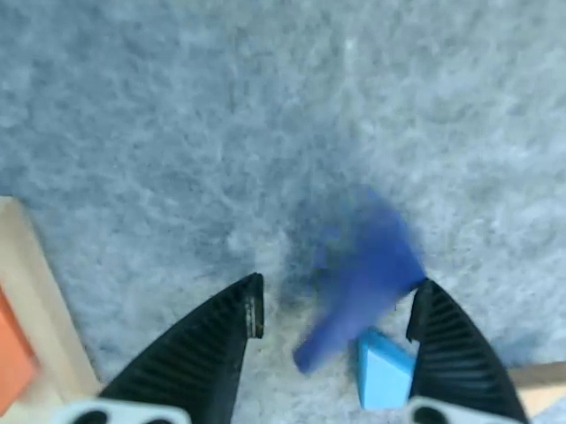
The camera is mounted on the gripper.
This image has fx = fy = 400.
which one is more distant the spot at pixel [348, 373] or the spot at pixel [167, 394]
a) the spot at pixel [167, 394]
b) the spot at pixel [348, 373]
b
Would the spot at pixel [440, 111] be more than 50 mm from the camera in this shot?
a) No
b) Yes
b
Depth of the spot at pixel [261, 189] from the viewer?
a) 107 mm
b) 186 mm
a
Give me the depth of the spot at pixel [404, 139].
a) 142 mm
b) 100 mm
b
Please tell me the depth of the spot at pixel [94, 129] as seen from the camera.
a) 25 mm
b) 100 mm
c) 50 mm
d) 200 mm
b
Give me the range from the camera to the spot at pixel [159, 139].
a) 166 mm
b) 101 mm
b
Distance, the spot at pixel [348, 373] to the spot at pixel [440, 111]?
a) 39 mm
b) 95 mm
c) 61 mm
b
